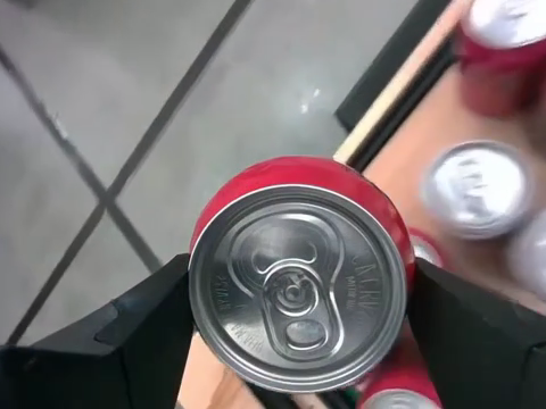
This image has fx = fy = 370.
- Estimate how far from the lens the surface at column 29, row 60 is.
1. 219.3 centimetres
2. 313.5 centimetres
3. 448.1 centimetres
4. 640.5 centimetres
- 1. 219.3 centimetres
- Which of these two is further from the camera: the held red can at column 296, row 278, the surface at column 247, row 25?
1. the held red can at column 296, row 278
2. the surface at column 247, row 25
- 2. the surface at column 247, row 25
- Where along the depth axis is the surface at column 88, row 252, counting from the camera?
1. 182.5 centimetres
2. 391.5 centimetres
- 1. 182.5 centimetres
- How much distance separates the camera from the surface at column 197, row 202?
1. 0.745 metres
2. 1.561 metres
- 2. 1.561 metres
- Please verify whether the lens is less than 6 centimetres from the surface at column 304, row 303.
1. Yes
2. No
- 2. No
